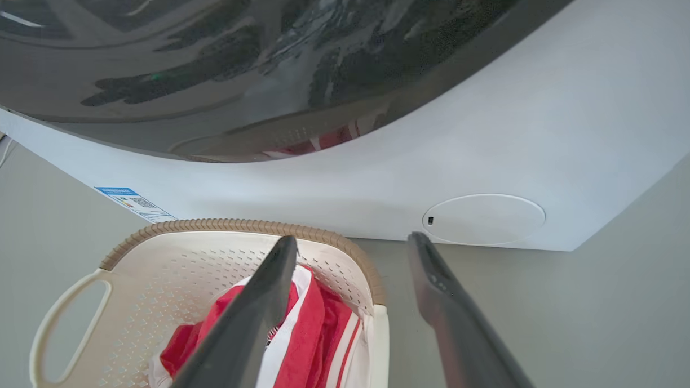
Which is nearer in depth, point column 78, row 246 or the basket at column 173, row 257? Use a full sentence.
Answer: Between the basket at column 173, row 257 and point column 78, row 246, the nearer to the camera turns out to be the basket at column 173, row 257.
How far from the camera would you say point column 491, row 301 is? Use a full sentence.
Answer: In camera coordinates, point column 491, row 301 has a depth of 30.4 cm.
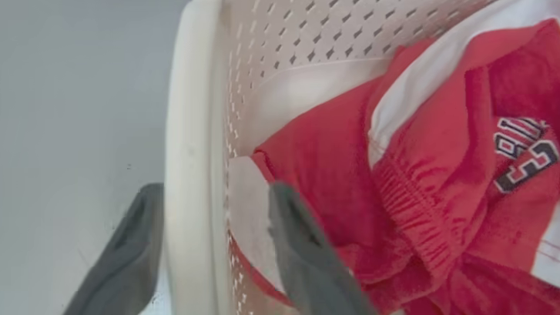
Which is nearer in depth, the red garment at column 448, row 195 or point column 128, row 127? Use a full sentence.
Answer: Between point column 128, row 127 and the red garment at column 448, row 195, the nearer to the camera turns out to be the red garment at column 448, row 195.
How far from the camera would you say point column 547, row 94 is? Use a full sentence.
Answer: In camera coordinates, point column 547, row 94 has a depth of 20.0 cm.
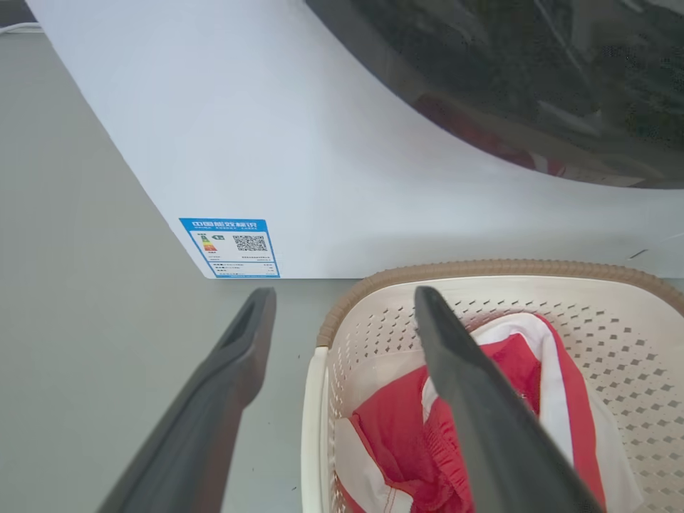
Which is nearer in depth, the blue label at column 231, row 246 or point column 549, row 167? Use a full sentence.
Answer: Between point column 549, row 167 and the blue label at column 231, row 246, the nearer to the camera turns out to be point column 549, row 167.
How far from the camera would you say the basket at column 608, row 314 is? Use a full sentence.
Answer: In camera coordinates, the basket at column 608, row 314 has a depth of 28.3 cm.
